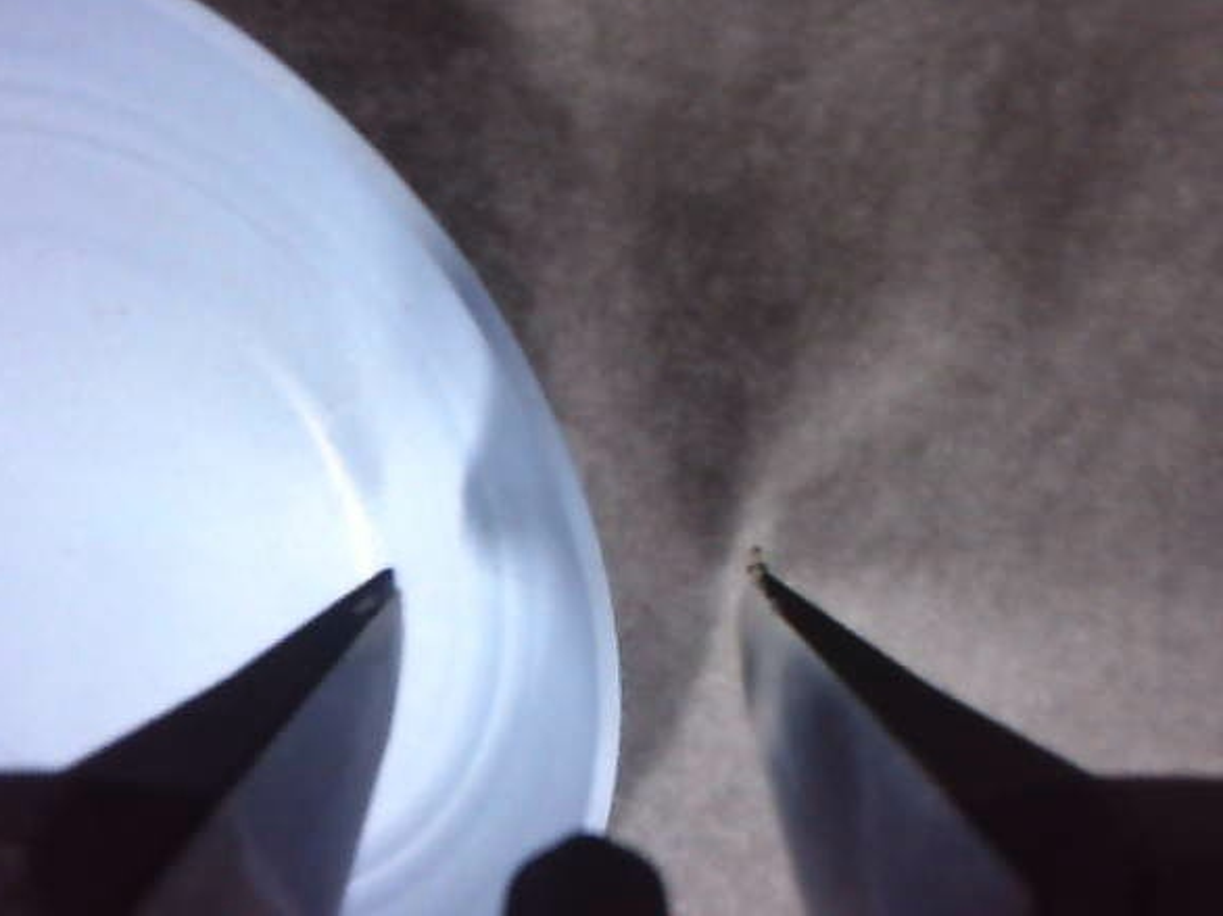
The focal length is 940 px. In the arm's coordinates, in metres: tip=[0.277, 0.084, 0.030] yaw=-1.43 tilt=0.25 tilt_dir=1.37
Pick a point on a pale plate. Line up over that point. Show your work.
Pale plate: pixel (209, 382)
Going straight down, the gripper lands at: (604, 582)
Error right in the image ~ -0.065 m
Error up in the image ~ 0.024 m
Image right, in the arm's axes = (cos(yaw), sin(yaw)) = (cos(-1.43), sin(-1.43)) = (0.140, -0.990)
Image up, in the arm's axes = (-sin(yaw), cos(yaw)) = (0.990, 0.140)
Move = error right * image right + error up * image up = -0.065 * (0.140, -0.990) + 0.024 * (0.990, 0.140) = (0.015, 0.068) m
Goal = tip + move = (0.277, 0.084) + (0.015, 0.068) = (0.292, 0.152) m
Distance to move = sqrt(0.015**2 + 0.068**2) = 0.070 m
Already lined up (within 0.02 m)? 0.070 >= 0.02, so no
